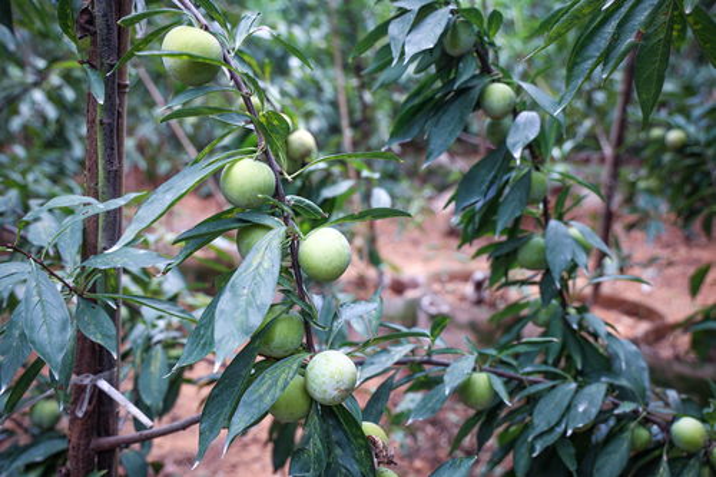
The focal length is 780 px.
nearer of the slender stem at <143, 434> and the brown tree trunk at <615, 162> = the slender stem
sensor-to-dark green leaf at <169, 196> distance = 19 inches
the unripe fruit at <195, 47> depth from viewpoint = 21 inches
